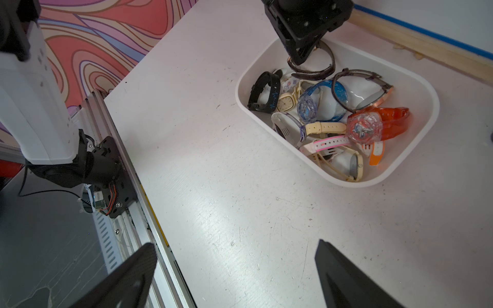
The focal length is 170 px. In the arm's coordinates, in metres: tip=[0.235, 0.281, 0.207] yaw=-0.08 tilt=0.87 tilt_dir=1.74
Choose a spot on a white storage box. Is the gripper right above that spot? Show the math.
White storage box: at (415, 95)
Going straight down, the gripper lands at: (275, 234)
Gap right in the picture: about 0.192 m
Gap up in the picture: about 0.158 m
Picture right, in the arm's axes = (cos(yaw), sin(yaw)) = (cos(-0.08), sin(-0.08)) = (0.997, -0.080)
Picture up, in the arm's axes = (-sin(yaw), cos(yaw)) = (0.080, 0.997)
Move = gap right * picture right + gap up * picture up = 0.192 * (0.997, -0.080) + 0.158 * (0.080, 0.997) = (0.204, 0.142) m
New position = tip + move = (0.235, 0.281) + (0.204, 0.142) = (0.439, 0.423) m
Distance to move = sqrt(0.204^2 + 0.142^2) = 0.249 m
Lined up (within 0.02 m)? 0.249 >= 0.02, so no
